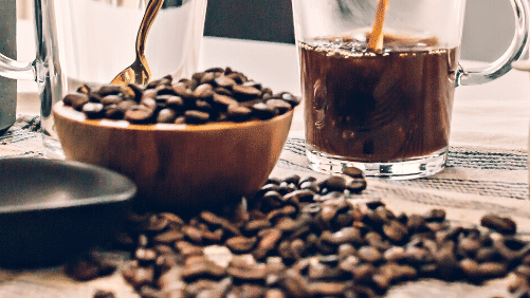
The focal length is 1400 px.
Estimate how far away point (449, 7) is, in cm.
61.3
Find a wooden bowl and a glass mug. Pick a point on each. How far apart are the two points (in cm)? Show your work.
Wooden bowl: pixel (179, 155), depth ≈ 53.6 cm
Glass mug: pixel (409, 54), depth ≈ 59.4 cm
Offset across the image ≈ 9.8 cm
Depth offset = 59.4 - 53.6 = 5.8 cm
Distance = sqrt(offset across the image^2 + depth offset^2) = sqrt(9.8^2 + 5.8^2) = 11.4 cm
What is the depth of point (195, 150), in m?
0.536
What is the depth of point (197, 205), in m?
0.545
